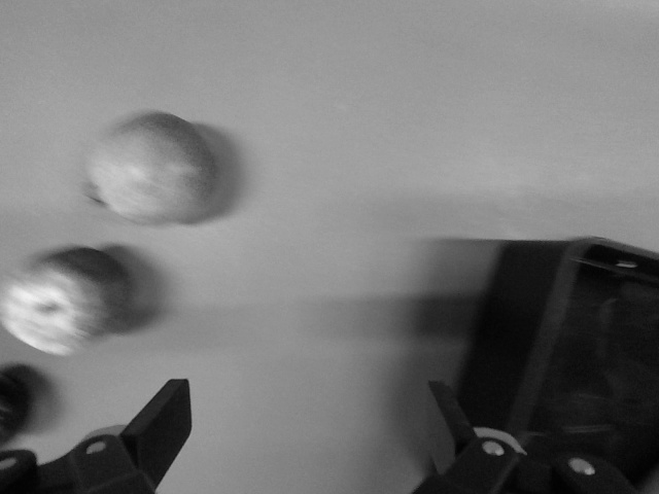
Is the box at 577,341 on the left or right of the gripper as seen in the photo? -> right
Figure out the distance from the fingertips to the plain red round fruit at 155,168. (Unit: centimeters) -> 16.2
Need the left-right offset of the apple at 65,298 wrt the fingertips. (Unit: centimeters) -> left 15.7
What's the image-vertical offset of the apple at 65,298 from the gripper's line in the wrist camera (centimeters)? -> up 2.5
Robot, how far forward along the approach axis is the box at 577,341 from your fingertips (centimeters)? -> 16.2
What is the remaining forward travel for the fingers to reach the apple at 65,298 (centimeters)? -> 8.6
